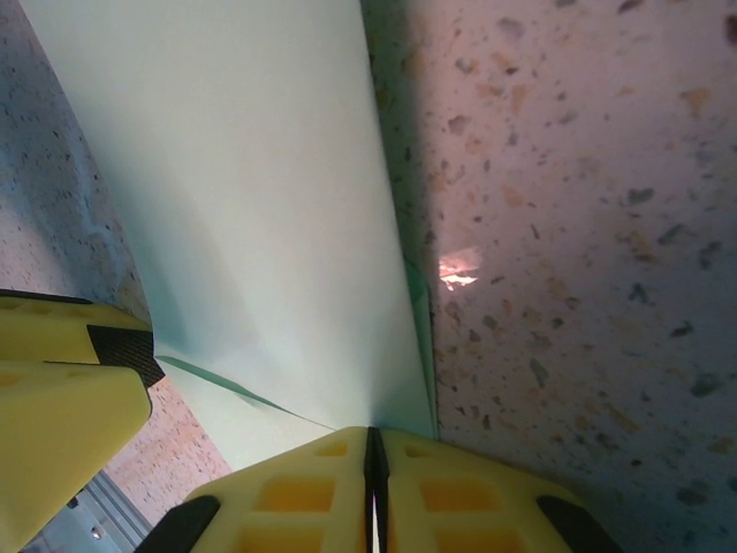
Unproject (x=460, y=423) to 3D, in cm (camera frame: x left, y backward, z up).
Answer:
(-1.6, -7.8, -2.5)

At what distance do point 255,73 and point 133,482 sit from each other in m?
0.237

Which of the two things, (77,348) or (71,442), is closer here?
(71,442)

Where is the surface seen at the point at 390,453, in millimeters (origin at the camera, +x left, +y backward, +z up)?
(-3, -75, -29)

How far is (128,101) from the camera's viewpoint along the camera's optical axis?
106 millimetres

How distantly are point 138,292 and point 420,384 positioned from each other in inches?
4.15

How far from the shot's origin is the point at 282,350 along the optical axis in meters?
0.103

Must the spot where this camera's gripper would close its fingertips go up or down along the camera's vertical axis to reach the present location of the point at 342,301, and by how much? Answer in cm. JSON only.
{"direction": "up", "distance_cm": 3.1}

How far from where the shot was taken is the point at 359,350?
87 millimetres

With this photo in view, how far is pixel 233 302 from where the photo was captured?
109 millimetres

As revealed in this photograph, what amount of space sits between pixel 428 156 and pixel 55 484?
102mm

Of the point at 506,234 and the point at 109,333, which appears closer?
the point at 506,234

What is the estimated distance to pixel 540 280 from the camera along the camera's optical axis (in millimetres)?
60

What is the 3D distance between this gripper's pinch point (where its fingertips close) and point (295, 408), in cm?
2.6

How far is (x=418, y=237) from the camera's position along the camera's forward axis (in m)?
0.070

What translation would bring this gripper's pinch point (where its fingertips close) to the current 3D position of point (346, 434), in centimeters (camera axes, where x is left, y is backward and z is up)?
(0.6, 1.0, 0.6)

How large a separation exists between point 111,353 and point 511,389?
127mm

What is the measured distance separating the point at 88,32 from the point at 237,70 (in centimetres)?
5.3

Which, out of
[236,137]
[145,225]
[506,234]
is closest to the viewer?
[506,234]

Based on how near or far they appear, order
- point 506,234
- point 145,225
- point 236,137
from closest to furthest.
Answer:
point 506,234, point 236,137, point 145,225

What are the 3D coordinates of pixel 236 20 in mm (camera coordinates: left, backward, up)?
(23, -76, 44)

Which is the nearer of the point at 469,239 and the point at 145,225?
the point at 469,239

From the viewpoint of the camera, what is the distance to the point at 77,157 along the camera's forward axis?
137 mm

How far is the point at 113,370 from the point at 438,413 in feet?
0.266

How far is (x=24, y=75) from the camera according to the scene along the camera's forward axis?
5.50 inches

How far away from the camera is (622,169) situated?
5.0 centimetres

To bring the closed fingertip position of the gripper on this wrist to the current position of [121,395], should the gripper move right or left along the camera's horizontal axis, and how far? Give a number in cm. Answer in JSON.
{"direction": "left", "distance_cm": 6.2}
